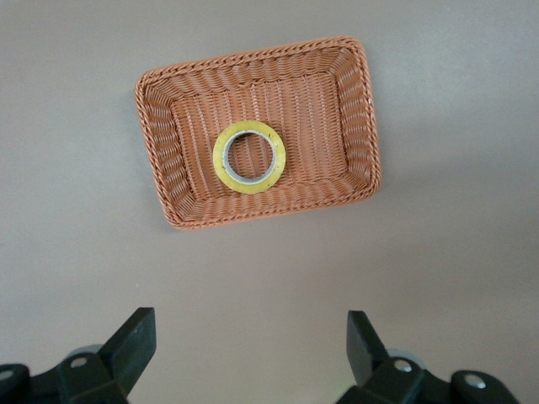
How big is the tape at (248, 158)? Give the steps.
Physical span ≈ 11.1 cm
Opposite edges: (249, 120), (249, 193)
Apparent span = 193 − 120 = 73 px
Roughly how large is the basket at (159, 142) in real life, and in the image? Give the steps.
Physical span ≈ 34.7 cm
Opposite edges: (148, 153), (374, 114)
Apparent span = √((374 − 148)² + (153 − 114)²) = 229 px
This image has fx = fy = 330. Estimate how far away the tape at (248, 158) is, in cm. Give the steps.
Distance from the camera = focal length × physical span ÷ apparent span = 330 × 11.1 ÷ 73 = 50.2 cm
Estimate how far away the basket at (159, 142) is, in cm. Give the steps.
Distance from the camera = focal length × physical span ÷ apparent span = 330 × 34.7 ÷ 229 = 50.0 cm
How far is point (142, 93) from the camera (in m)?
0.480
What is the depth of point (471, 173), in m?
0.567
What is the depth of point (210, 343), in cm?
61.9
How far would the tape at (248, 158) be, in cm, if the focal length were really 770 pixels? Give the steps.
Distance from the camera = focal length × physical span ÷ apparent span = 770 × 11.1 ÷ 73 = 117.1 cm
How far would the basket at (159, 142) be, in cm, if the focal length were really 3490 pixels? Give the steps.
Distance from the camera = focal length × physical span ÷ apparent span = 3490 × 34.7 ÷ 229 = 528.8 cm
